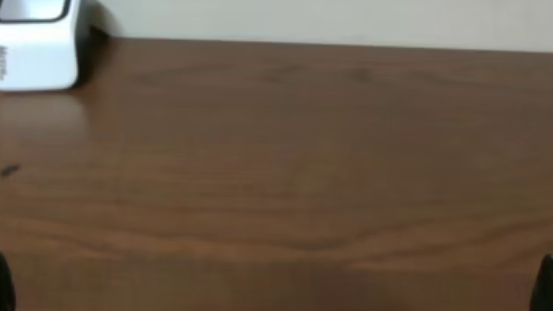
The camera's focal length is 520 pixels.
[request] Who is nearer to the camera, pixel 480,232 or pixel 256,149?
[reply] Pixel 480,232.
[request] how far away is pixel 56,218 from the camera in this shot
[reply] Around 35.0 cm.
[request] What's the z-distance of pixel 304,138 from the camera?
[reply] Around 43.8 cm.
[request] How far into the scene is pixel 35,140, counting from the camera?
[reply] Around 42.3 cm.
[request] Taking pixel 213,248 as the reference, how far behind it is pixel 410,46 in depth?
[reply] Around 27.3 cm.
